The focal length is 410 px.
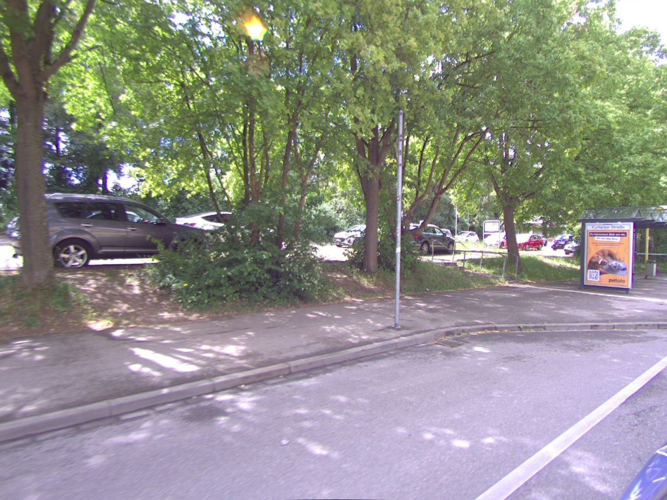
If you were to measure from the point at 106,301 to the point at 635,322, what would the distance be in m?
10.0

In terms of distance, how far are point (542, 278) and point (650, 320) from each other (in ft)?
28.0

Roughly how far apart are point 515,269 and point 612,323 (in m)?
9.82

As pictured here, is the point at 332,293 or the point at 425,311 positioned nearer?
the point at 425,311

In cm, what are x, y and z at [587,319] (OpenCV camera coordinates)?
(499, 132, 810)

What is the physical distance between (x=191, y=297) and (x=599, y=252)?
41.4ft

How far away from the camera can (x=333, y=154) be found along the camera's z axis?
7.67 m

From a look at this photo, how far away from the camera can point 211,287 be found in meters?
8.27

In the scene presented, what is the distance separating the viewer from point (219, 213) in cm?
979

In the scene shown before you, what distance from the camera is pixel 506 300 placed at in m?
10.2

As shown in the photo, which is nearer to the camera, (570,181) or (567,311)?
(567,311)

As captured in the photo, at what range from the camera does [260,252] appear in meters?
8.62

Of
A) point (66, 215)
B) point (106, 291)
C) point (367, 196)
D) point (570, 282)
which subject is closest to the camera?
point (106, 291)

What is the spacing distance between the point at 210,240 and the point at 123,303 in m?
2.44

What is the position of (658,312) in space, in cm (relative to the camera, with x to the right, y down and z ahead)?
(715, 132, 907)

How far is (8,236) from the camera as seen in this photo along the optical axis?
23.6 ft

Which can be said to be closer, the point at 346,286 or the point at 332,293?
the point at 332,293

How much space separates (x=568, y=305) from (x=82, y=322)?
999cm

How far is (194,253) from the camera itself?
8366 mm

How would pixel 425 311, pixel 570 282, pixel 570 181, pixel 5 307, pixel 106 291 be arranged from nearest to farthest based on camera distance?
1. pixel 5 307
2. pixel 106 291
3. pixel 425 311
4. pixel 570 181
5. pixel 570 282

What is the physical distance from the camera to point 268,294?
29.2 feet

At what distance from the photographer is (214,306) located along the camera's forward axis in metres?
7.89

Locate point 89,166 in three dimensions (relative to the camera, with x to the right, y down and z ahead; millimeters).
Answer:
(-12958, -4309, 22090)
